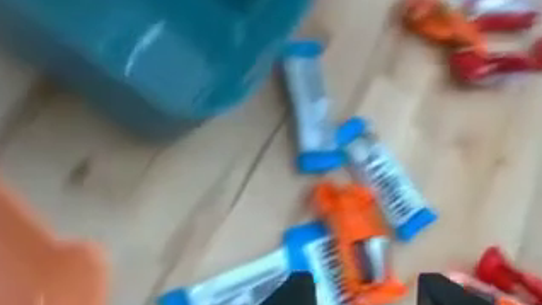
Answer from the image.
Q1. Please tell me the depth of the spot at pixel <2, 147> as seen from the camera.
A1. approximately 30 centimeters

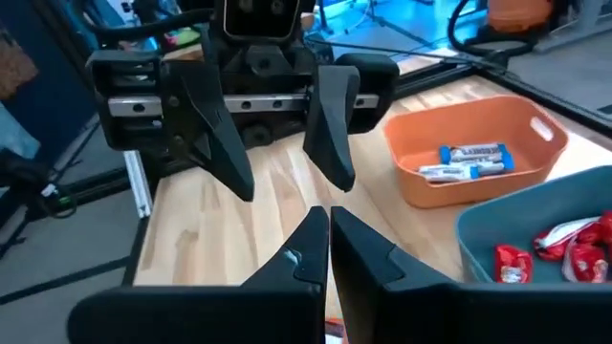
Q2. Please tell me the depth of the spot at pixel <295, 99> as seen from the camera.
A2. approximately 20 centimeters

